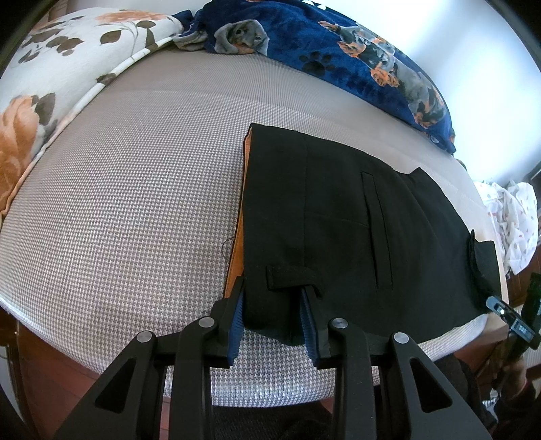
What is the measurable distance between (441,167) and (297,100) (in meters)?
0.415

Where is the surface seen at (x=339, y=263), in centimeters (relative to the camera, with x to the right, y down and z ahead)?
(4.5, 2.3, 13.1)

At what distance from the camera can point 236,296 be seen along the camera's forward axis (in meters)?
0.092

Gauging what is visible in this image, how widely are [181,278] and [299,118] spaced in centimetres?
22.9

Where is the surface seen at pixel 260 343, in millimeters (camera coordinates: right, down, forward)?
(-7, 70, 113)

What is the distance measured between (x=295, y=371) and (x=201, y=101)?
0.907 ft

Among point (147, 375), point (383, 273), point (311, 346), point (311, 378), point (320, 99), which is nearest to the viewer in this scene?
point (147, 375)

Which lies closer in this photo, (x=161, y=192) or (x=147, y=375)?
(x=147, y=375)

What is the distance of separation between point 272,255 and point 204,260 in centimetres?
4.5

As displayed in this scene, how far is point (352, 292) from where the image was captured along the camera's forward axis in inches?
4.98

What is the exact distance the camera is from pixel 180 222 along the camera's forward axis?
0.438 ft

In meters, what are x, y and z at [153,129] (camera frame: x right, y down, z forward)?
(-0.117, -0.099, 0.164)

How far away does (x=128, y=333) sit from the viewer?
9.1cm

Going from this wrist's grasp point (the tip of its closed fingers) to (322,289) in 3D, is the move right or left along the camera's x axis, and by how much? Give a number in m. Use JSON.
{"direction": "right", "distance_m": 0.031}

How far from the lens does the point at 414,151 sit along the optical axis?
34.1 centimetres

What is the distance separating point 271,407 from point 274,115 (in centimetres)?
28.2

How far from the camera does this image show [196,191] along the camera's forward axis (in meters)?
0.149

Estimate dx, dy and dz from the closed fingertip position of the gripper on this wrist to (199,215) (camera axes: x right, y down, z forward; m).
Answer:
(-0.051, -0.045, 0.010)

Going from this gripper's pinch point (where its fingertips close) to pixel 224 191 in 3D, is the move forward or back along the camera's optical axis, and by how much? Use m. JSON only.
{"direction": "forward", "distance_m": 0.025}

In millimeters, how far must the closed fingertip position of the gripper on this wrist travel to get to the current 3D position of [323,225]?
51

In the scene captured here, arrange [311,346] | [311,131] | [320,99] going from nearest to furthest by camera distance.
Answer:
1. [311,346]
2. [311,131]
3. [320,99]

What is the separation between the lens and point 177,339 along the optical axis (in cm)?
6.8

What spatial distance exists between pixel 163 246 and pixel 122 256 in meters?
0.030

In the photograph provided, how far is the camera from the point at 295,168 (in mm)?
146

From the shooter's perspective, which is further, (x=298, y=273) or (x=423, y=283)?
(x=423, y=283)

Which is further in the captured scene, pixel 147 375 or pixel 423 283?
pixel 423 283

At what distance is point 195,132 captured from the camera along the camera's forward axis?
177 millimetres
